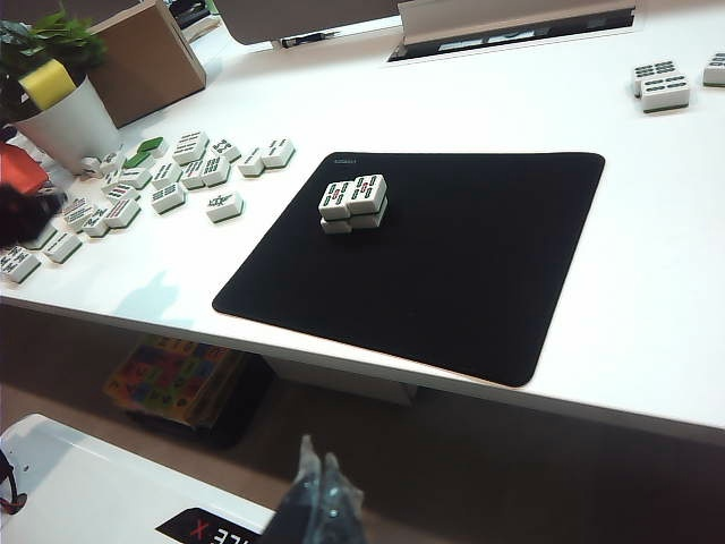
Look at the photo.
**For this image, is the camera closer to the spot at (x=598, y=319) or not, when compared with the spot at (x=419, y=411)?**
yes

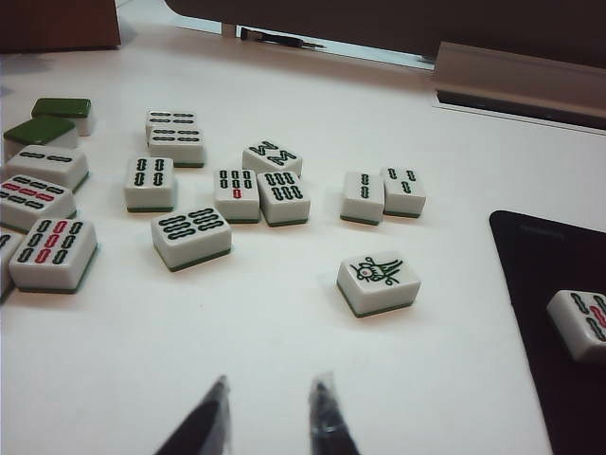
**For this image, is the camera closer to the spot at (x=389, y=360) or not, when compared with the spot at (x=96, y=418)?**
no

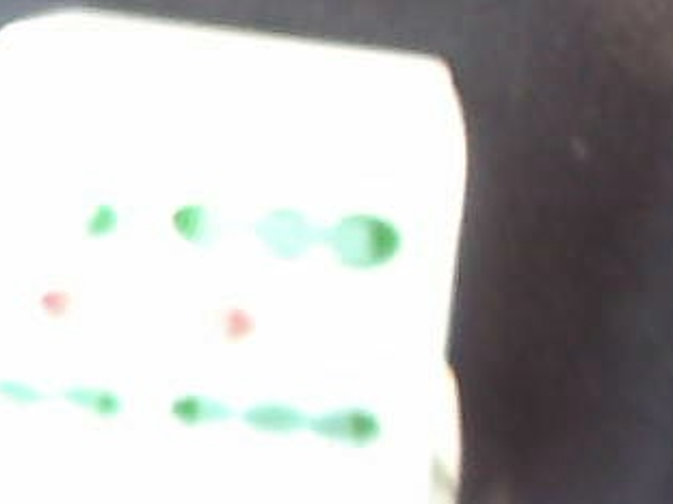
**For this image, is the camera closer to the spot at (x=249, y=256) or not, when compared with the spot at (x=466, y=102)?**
yes

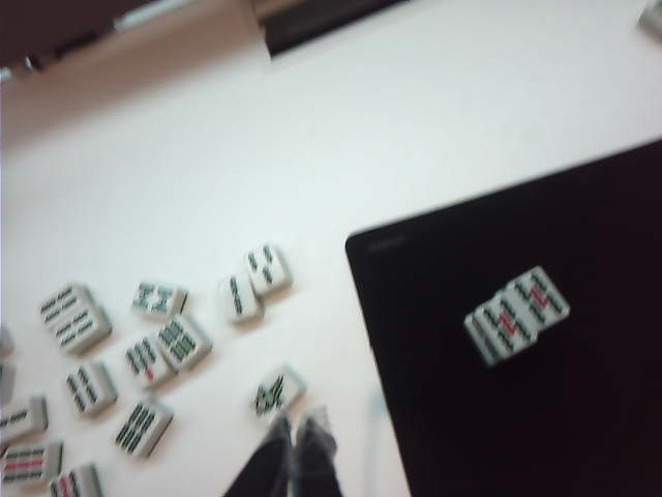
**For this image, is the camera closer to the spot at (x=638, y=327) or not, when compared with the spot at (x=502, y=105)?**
yes

